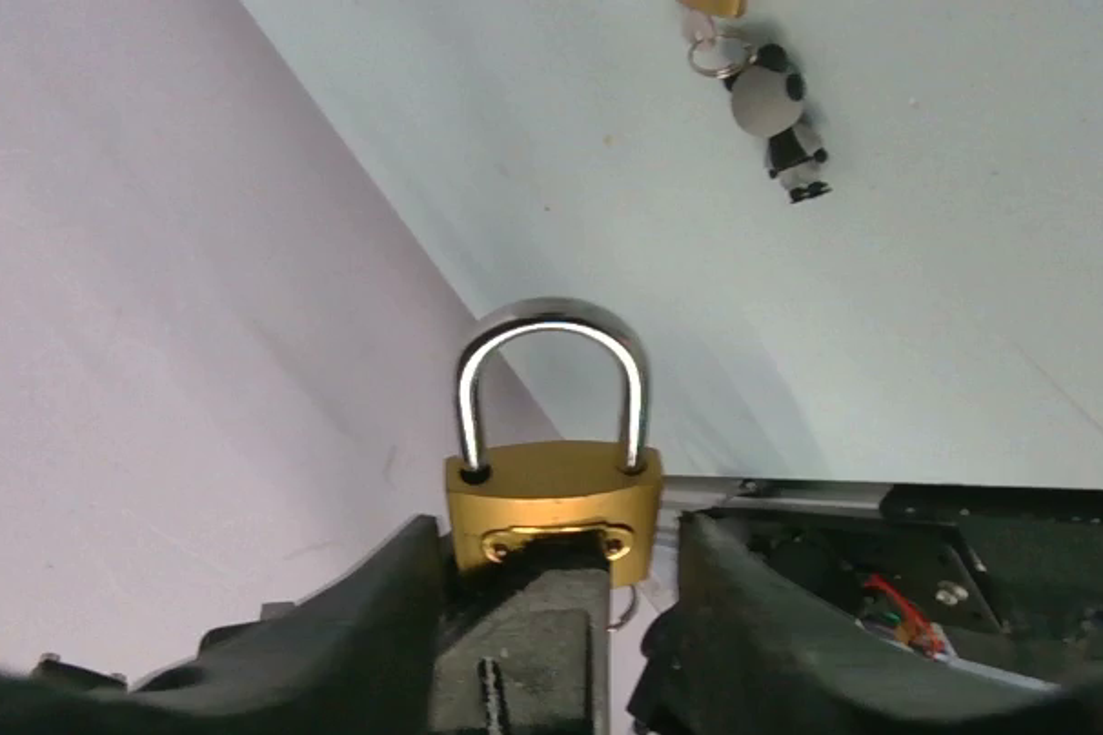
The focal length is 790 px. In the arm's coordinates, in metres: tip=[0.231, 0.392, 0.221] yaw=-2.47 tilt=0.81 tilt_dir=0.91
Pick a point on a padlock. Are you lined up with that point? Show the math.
Padlock: at (552, 497)
Where the gripper would land, going straight down: (562, 529)
Gap right in the picture ~ 0.001 m
Gap up in the picture ~ 0.019 m
Picture right, in the arm's axes = (cos(yaw), sin(yaw)) = (cos(-2.47), sin(-2.47)) = (-0.783, -0.622)
Picture up, in the arm's axes = (-sin(yaw), cos(yaw)) = (0.622, -0.783)
Move = gap right * picture right + gap up * picture up = 0.001 * (-0.783, -0.622) + 0.019 * (0.622, -0.783) = (0.011, -0.015) m
New position = tip + move = (0.231, 0.392) + (0.011, -0.015) = (0.242, 0.377) m
Distance to move = sqrt(0.011**2 + (-0.015)**2) = 0.019 m
Lined up (within 0.02 m)? 0.019 < 0.02, so yes
